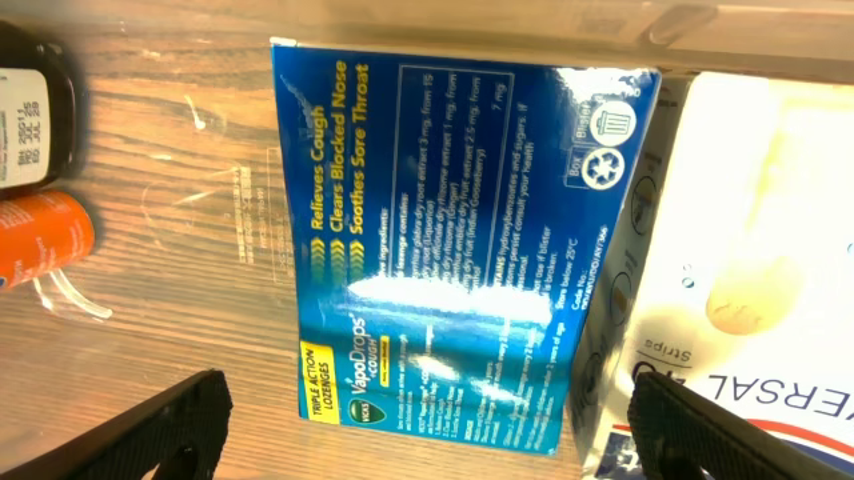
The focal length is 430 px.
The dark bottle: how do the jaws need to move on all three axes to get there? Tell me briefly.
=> Shift 11.9 centimeters to the left, 5.3 centimeters up and 6.5 centimeters forward.
